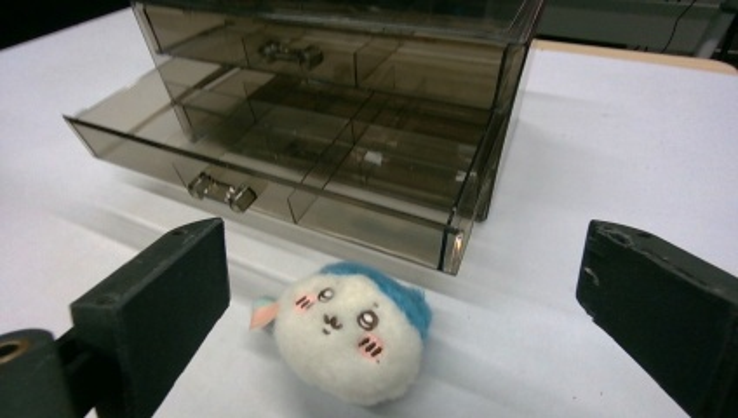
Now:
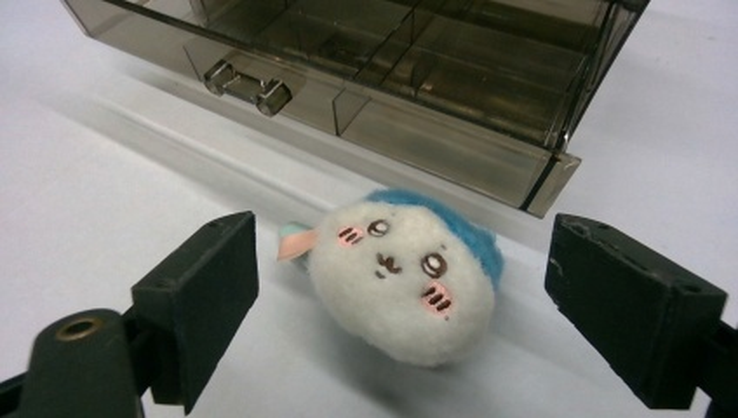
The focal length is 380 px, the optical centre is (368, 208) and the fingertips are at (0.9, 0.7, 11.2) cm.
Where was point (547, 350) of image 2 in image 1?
[477, 386]
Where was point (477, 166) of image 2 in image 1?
[404, 238]
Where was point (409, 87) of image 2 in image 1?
[359, 175]
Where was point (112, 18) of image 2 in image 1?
[113, 142]
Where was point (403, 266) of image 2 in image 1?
[343, 323]
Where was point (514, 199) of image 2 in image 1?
[432, 262]
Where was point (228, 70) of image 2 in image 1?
[207, 180]
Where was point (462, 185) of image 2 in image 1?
[394, 255]
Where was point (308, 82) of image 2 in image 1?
[270, 184]
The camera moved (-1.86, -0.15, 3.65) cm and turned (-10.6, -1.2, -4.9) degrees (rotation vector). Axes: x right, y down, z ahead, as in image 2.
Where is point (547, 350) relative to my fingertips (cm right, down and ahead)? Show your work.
Same point in image 1: (477, 386)
Lens distortion: small
Corrected for the turn = (477, 386) rotated by (10.6, 1.2, 4.9) degrees = (466, 315)
Shift in x = 466 - 547 = -81 px
Pixels from centre = 466 - 368 = 98 px
Depth = (focal length · move right - pixels from centre · move ahead) / shift = (380 · (-1.86) - 98 · 3.65) / (-81) = (-706.8 - 357.7) / (-81) = -1064.5 / (-81) = 13.1 cm
Right of the camera = (x - centre x) · depth / focal length = (547 - 368) · 13.1 / 380 = 6.2 cm
Down from the camera = (y - centre y) · depth / focal length = (350 - 208) · 13.1 / 380 = 4.9 cm
From the fingertips = (right, down, depth) - fingertips = (6.2, 4.9, 13.1) - (0.9, 0.7, 11.2) = (5.3, 4.2, 1.9) cm
Between the fingers? no
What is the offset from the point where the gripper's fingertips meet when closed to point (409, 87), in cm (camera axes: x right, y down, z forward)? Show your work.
Same point in image 1: (359, 175)
Lens distortion: small
Corrected for the turn = (359, 175) rotated by (10.6, 1.2, 4.9) degrees = (373, 102)
Shift in x = 373 - 409 = -36 px
Pixels from centre = 373 - 368 = 5 px
Depth = (focal length · move right - pixels from centre · move ahead) / shift = (380 · (-1.86) - 5 · 3.65) / (-36) = (-706.8 - 18.25) / (-36) = -725.05 / (-36) = 20.1 cm
Right of the camera = (x - centre x) · depth / focal length = (409 - 368) · 20.1 / 380 = 2.2 cm
Down from the camera = (y - centre y) · depth / focal length = (87 - 208) · 20.1 / 380 = -6.4 cm
From the fingertips = (right, down, depth) - fingertips = (2.2, -6.4, 20.1) - (0.9, 0.7, 11.2) = (1.3, -7.1, 8.9) cm
Between the fingers? no
